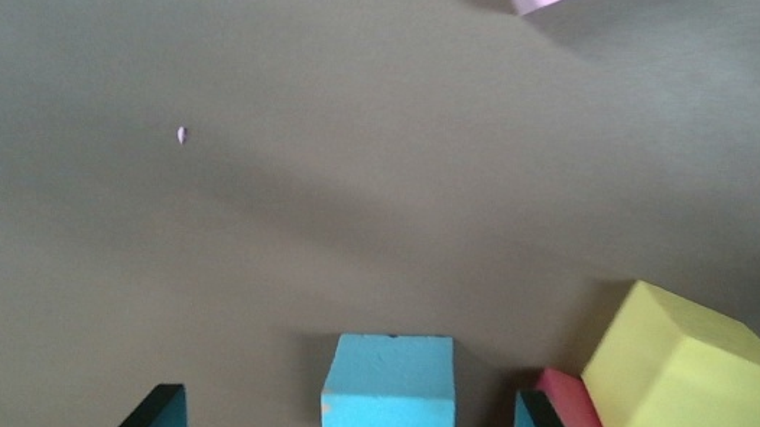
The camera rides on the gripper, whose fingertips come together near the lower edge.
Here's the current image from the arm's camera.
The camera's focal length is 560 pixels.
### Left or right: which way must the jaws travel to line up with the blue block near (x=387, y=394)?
right

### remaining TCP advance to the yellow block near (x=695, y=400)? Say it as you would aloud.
seven centimetres

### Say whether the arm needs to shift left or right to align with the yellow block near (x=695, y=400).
right

